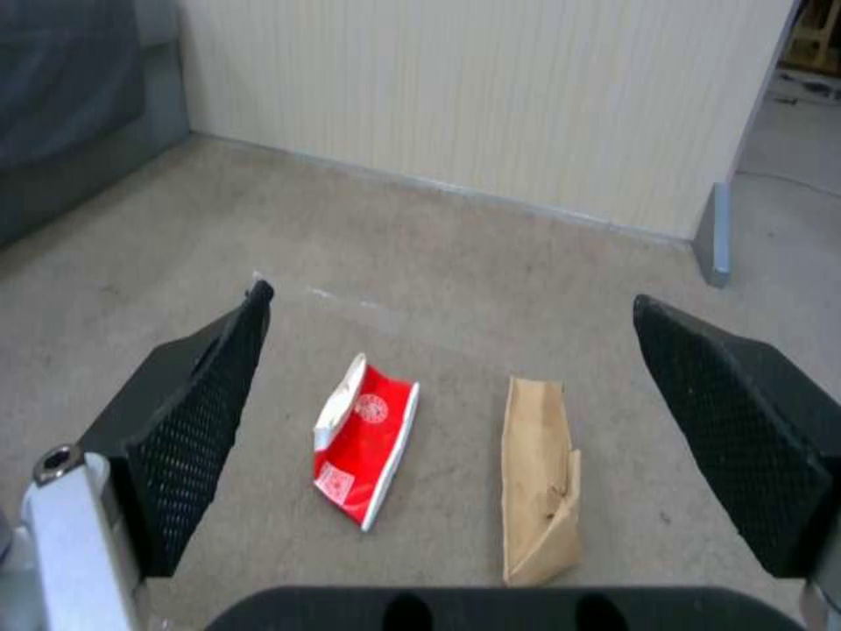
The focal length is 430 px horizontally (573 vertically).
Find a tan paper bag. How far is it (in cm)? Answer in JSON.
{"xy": [541, 465], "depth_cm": 45.6}
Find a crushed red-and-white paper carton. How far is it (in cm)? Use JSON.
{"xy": [363, 426], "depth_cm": 49.9}
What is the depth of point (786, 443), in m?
0.073
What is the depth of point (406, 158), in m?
1.010
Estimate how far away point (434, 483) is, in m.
0.481
